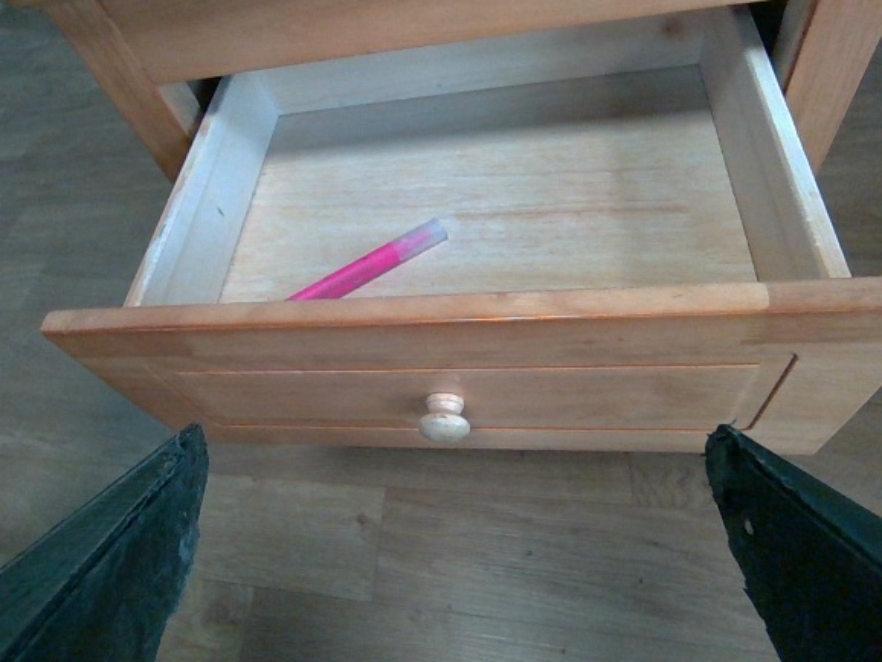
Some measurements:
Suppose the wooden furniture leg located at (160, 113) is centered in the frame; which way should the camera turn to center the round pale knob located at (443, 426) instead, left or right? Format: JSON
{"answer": "right"}
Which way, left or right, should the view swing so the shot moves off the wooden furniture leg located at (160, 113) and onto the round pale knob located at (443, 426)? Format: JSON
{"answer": "right"}
